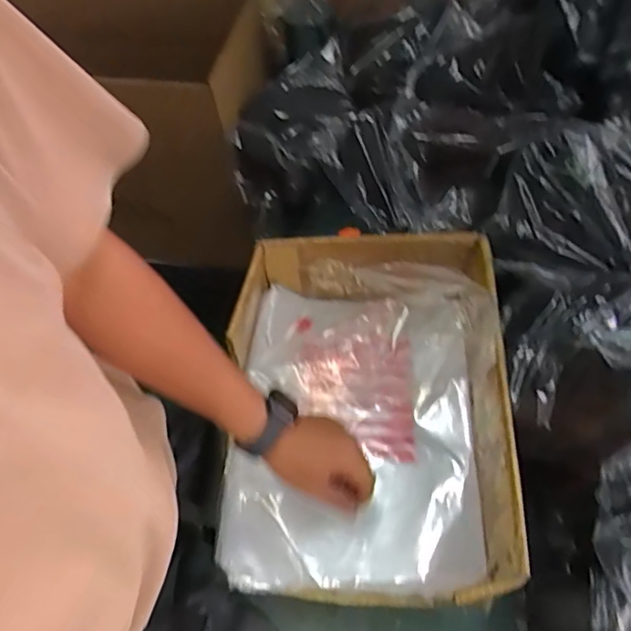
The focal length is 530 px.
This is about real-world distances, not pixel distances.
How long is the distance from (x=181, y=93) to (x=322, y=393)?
557 mm

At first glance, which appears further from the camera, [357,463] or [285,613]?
[285,613]

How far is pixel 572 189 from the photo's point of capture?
0.588 meters

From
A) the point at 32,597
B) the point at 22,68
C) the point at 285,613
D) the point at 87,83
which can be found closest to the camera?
the point at 32,597

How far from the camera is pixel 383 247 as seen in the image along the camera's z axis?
2.196 ft

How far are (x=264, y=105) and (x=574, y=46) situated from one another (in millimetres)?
511

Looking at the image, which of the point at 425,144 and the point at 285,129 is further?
the point at 285,129

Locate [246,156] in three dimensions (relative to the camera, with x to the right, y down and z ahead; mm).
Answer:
(-123, -283, 937)

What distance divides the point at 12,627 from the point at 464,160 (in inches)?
28.06

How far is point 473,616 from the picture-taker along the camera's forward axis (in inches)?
25.63

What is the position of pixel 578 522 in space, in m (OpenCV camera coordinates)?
(0.314, 0.246, 0.628)

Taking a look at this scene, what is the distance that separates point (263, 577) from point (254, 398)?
0.219 m

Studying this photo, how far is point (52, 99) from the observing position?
1.091 ft

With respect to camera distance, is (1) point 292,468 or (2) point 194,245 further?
(2) point 194,245

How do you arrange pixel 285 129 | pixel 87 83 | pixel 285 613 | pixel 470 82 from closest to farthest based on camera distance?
pixel 87 83 → pixel 285 613 → pixel 470 82 → pixel 285 129

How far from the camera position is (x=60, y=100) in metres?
0.339

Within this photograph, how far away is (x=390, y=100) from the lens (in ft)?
2.959

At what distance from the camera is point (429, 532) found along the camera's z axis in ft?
2.077

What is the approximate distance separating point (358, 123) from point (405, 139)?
14.9 centimetres

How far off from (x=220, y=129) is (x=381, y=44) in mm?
321

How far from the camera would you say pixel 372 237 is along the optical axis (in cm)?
66.6

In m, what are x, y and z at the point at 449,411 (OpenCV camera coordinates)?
(0.181, 0.130, 0.710)

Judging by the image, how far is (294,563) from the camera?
629 millimetres
